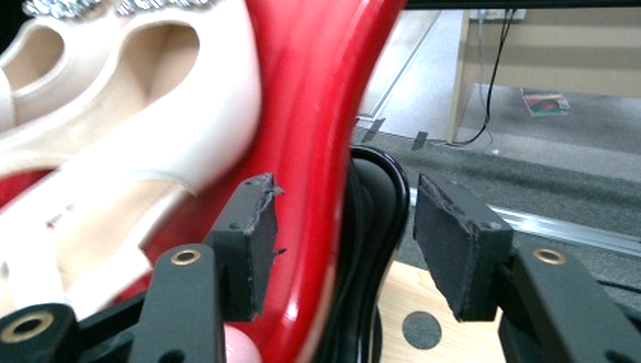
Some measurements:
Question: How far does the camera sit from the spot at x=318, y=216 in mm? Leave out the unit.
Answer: 141

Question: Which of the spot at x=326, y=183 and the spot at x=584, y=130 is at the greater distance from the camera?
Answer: spot at x=584, y=130

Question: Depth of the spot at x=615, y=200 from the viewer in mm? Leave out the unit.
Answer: 1228

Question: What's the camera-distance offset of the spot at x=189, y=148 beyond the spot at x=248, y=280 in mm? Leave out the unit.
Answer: 57

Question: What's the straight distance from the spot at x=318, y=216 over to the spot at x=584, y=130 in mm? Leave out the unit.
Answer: 1849

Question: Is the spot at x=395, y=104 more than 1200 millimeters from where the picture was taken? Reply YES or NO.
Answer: YES

